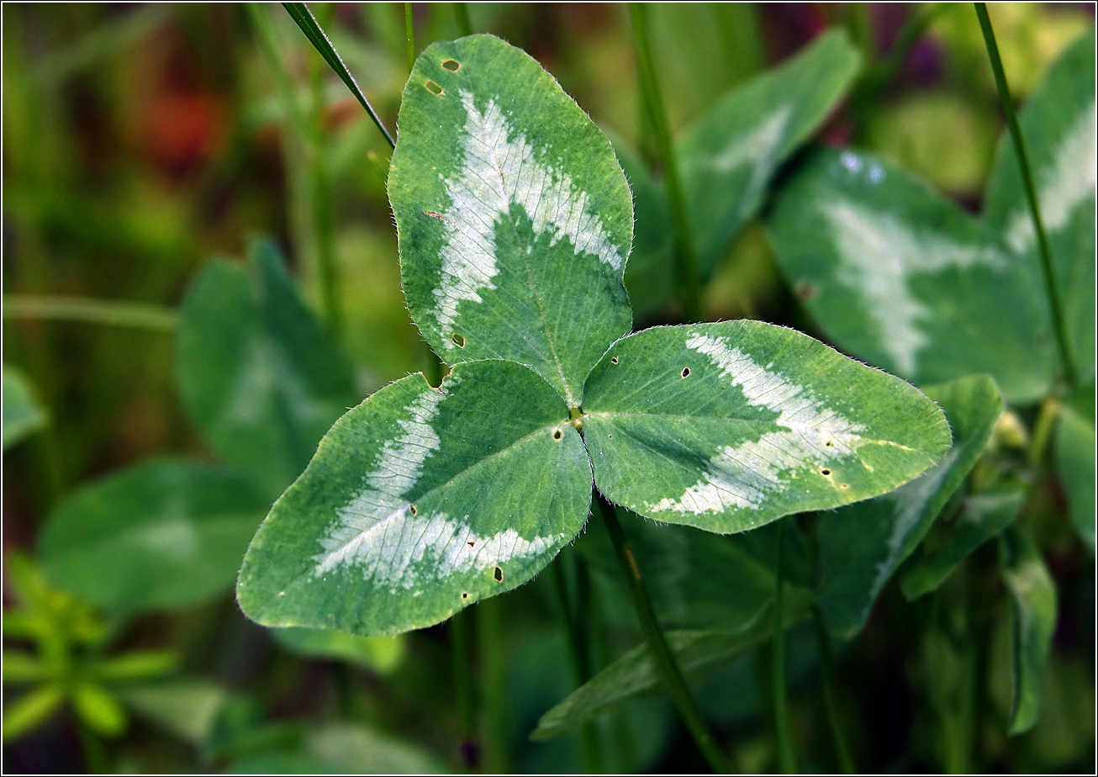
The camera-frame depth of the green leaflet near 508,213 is 3.4 in.
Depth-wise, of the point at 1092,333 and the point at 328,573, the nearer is the point at 328,573.
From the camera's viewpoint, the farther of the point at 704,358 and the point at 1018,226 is the point at 1018,226.
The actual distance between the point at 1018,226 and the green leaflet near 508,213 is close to 2.2 in.
